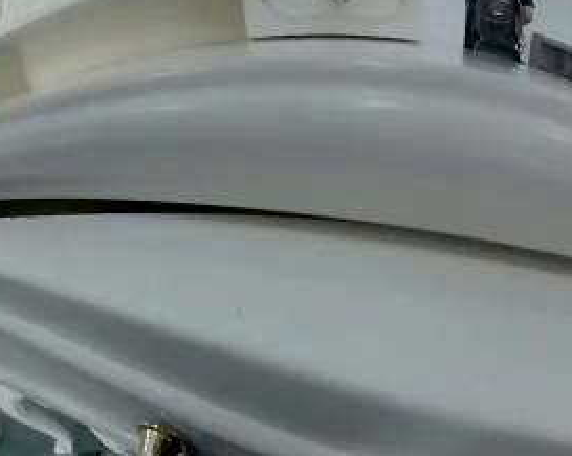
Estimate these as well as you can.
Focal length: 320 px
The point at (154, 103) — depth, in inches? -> Around 2.5 in.
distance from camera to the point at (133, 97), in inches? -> The depth is 2.5 in.
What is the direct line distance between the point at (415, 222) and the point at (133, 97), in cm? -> It's about 7.3 cm.
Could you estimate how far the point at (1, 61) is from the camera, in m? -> About 0.332 m from the camera.
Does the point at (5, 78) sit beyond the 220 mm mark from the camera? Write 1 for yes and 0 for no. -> 1
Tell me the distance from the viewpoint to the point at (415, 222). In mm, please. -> Estimated at 86 mm.
